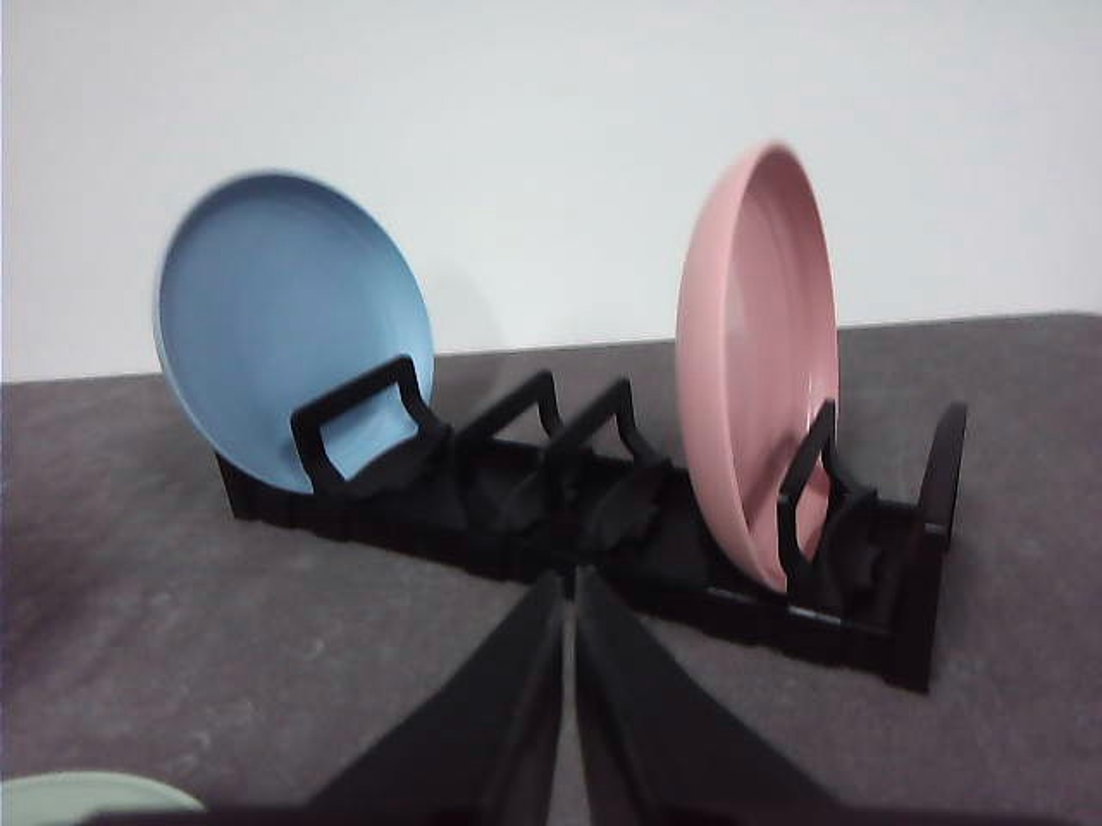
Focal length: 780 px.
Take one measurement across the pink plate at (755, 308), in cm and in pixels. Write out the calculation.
True size: about 17.0 cm
Edge pixels: (757, 150), (757, 579)
Size in pixels = 579 - 150 = 429 px
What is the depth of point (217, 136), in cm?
70.3
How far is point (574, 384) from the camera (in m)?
0.663
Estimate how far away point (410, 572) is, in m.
0.425
